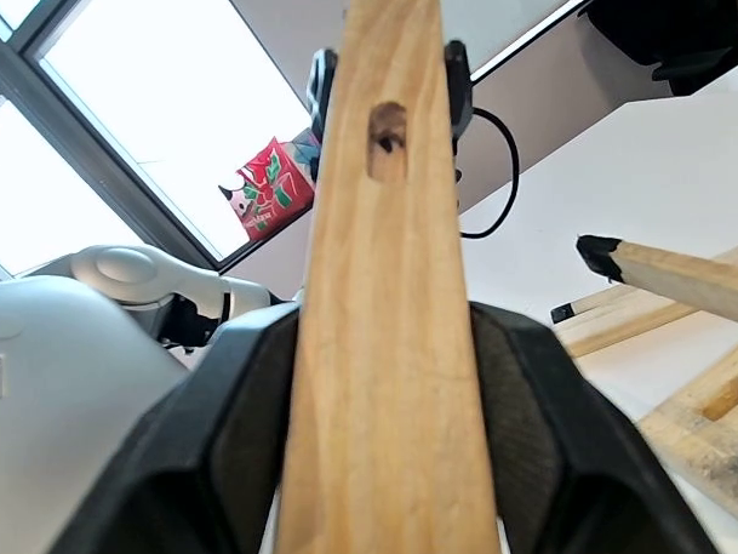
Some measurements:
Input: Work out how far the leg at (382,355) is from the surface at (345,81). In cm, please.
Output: ~9.1 cm
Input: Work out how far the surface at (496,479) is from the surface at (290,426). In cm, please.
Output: ~4.2 cm
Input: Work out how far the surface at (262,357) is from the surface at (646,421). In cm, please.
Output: ~30.5 cm
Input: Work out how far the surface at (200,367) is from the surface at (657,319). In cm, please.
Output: ~37.3 cm
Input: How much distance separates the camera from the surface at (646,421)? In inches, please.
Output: Its depth is about 10.1 in.
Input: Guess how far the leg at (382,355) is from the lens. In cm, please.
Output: About 7.8 cm.
